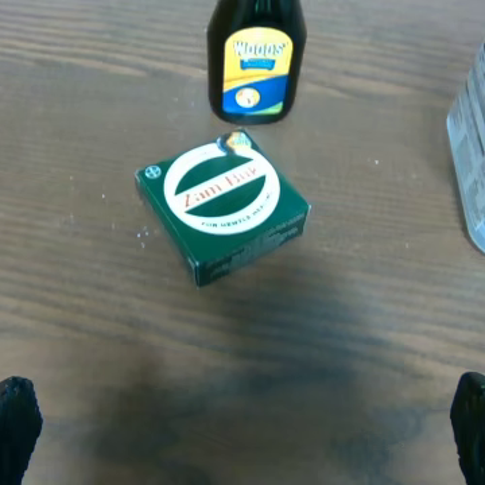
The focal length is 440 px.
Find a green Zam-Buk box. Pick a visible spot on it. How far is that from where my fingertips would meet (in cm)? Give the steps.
Where the fingertips would meet: pixel (230, 398), depth ~ 9.5 cm
Green Zam-Buk box: pixel (229, 208), depth ~ 20.9 cm
Ahead = object depth - fingertip depth = 20.9 - 9.5 = 11.4 cm
Right of the fingertips ~ -0.1 cm
Down from the fingertips ~ -5.0 cm
Distance = sqrt(ahead**2 + right**2 + down**2) = sqrt(11.4**2 + (-0.1)**2 + (-5.0)**2) = 12.4 cm
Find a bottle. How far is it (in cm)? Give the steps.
Pixel: (256, 28)
Opposite edges: (209, 61), (301, 61)
Span in the image = 301 - 209 = 92 px
True span ~ 5.0 cm
Distance from the camera = focal length * true span / span in the image = 440 * 5.0 / 92 = 23.9 cm
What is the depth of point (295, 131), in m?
0.27
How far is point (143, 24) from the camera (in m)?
0.32
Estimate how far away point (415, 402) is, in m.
0.19
